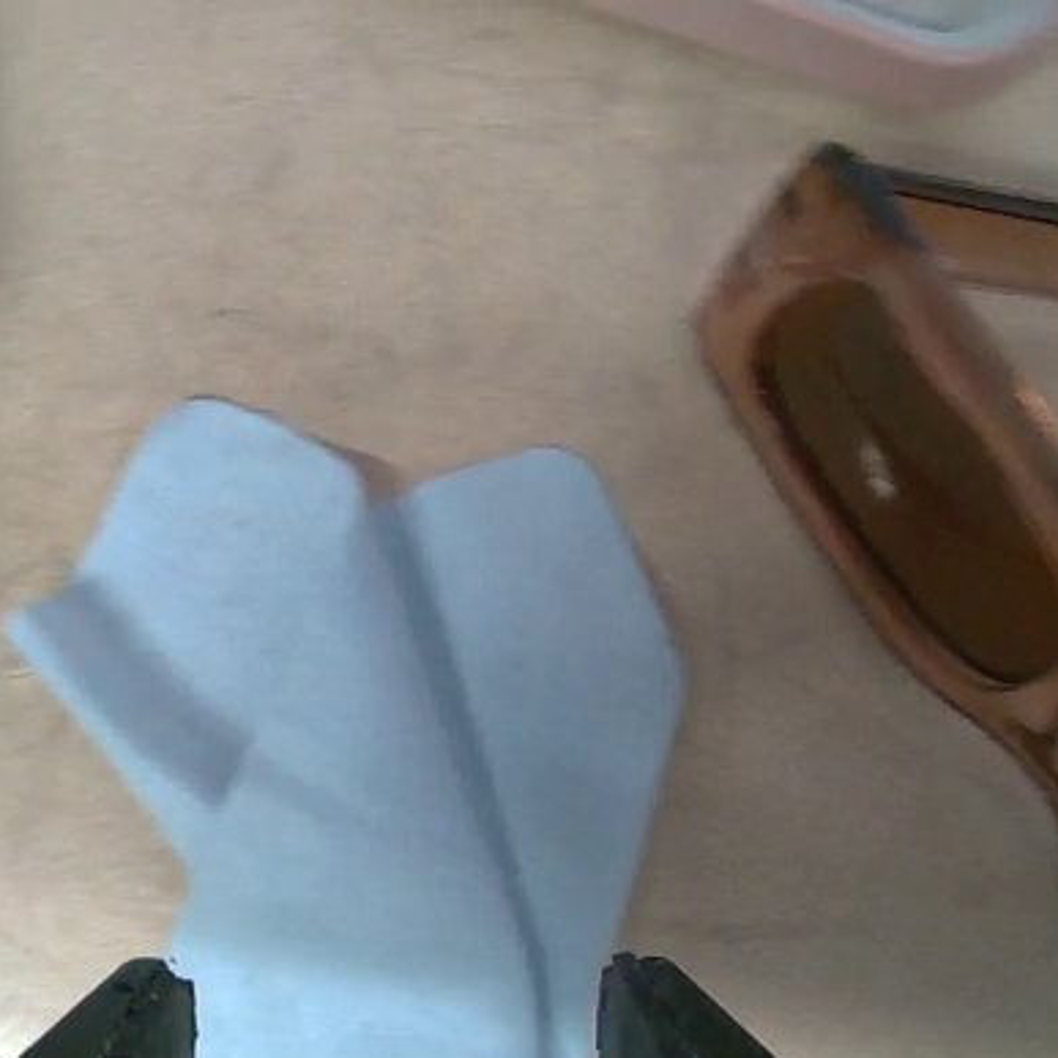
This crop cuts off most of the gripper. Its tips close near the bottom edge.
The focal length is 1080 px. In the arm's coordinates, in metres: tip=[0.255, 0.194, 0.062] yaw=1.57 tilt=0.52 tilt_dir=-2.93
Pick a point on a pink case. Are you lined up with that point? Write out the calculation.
Pink case: pixel (878, 56)
Where the gripper would land: (445, 913)
Offset right in the picture ≈ 0.055 m
Offset up in the picture ≈ 0.110 m
Picture right, in the arm's axes = (cos(yaw), sin(yaw)) = (cos(1.57), sin(1.57)) = (0.001, 1.000)
Picture up, in the arm's axes = (-sin(yaw), cos(yaw)) = (-1.000, 0.001)
Move = offset right × picture right + offset up × picture up = 0.055 × (0.001, 1.000) + 0.110 × (-1.000, 0.001) = (-0.110, 0.055) m
New position = tip + move = (0.255, 0.194) + (-0.110, 0.055) = (0.145, 0.249) m
Distance to move = √((-0.110)² + 0.055²) = 0.123 m
Lined up (within 0.02 m)? 0.123 ≥ 0.02, so no
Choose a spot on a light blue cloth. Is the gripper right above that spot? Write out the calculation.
Light blue cloth: pixel (395, 717)
Where the gripper would land: (445, 913)
Offset right in the picture ≈ -0.008 m
Offset up in the picture ≈ 0.027 m
Picture right, in the arm's axes = (cos(yaw), sin(yaw)) = (cos(1.57), sin(1.57)) = (0.001, 1.000)
Picture up, in the arm's axes = (-sin(yaw), cos(yaw)) = (-1.000, 0.001)
Move = offset right × picture right + offset up × picture up = -0.008 × (0.001, 1.000) + 0.027 × (-1.000, 0.001) = (-0.027, -0.008) m
New position = tip + move = (0.255, 0.194) + (-0.027, -0.008) = (0.228, 0.186) m
Distance to move = √((-0.027)² + (-0.008)²) = 0.028 m
Lined up (within 0.02 m)? 0.028 ≥ 0.02, so no
